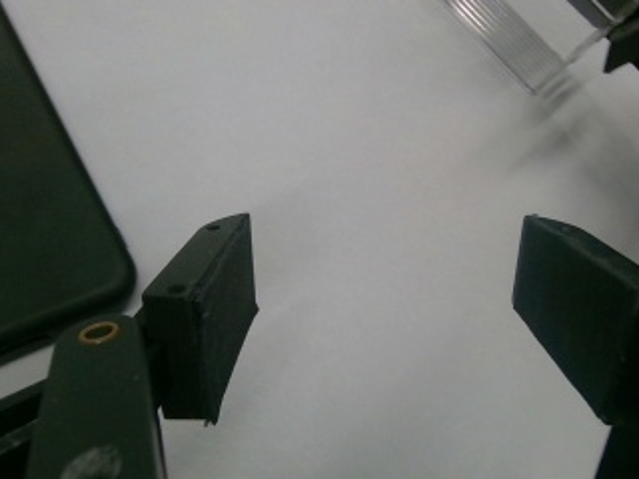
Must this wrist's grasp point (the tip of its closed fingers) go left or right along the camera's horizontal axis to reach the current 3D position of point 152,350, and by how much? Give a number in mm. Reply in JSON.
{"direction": "left", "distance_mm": 42}

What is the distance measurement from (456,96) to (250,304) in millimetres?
245

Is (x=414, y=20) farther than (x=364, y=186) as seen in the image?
Yes

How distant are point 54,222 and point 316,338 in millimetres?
101

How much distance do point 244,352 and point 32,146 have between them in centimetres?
10.3

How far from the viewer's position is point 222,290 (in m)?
0.082

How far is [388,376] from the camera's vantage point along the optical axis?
0.179 m

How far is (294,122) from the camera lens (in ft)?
0.732

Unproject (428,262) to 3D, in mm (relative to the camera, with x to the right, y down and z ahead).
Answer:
(55, 12, 216)

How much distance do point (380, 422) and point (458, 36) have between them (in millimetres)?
295

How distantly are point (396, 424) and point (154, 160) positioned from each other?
0.145 m

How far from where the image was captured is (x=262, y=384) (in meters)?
0.158

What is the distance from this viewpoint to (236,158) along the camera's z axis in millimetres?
198

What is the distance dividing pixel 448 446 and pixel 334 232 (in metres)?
0.103

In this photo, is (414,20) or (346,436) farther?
(414,20)

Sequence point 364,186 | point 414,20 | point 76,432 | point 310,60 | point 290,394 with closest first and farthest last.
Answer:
point 76,432 < point 290,394 < point 364,186 < point 310,60 < point 414,20

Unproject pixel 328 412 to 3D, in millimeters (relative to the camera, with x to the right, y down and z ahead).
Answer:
(4, 65, 163)

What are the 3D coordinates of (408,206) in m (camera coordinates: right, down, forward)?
(0.047, -0.017, 0.228)

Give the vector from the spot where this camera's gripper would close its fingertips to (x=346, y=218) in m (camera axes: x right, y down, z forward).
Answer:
(-0.002, -0.012, 0.097)

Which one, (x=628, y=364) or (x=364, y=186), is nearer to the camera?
(x=628, y=364)

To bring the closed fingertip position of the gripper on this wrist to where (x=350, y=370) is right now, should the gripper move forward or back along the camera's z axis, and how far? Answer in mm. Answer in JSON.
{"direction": "forward", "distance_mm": 63}

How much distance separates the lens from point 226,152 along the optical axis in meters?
0.198

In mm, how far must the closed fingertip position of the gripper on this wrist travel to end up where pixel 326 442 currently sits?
87

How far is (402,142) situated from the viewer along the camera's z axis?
9.81 inches

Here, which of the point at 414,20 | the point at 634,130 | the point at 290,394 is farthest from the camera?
the point at 634,130

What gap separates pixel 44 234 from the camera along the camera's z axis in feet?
0.469

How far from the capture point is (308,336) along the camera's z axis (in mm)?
174
